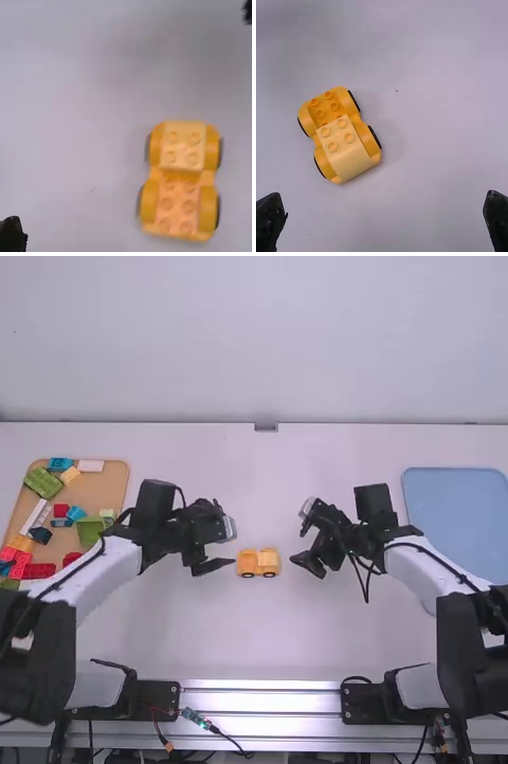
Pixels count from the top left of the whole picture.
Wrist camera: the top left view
| the paler yellow sloped brick located at (x=182, y=146) approach depth from the fingertips (meters) | 0.096 |
